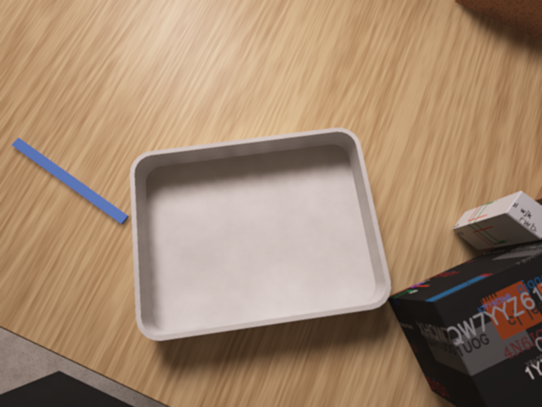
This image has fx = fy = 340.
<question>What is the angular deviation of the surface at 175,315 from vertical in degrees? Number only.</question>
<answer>90</answer>
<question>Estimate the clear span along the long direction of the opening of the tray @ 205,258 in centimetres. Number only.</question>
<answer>21.9</answer>
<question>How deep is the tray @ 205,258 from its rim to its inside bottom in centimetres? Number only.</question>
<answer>3.1</answer>
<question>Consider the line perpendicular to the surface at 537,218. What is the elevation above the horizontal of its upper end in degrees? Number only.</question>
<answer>90</answer>
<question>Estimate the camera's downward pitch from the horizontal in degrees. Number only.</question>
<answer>76</answer>
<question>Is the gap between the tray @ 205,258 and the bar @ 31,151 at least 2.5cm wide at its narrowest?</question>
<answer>no</answer>
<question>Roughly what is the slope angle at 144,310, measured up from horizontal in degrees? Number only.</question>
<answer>89</answer>
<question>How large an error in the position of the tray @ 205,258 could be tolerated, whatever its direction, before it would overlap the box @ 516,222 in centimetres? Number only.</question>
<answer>8.7</answer>
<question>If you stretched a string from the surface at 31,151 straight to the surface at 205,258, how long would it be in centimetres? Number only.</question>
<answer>22.3</answer>
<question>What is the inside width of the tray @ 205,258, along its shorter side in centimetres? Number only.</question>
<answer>16.7</answer>
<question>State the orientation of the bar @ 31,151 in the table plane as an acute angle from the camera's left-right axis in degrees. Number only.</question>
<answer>34</answer>
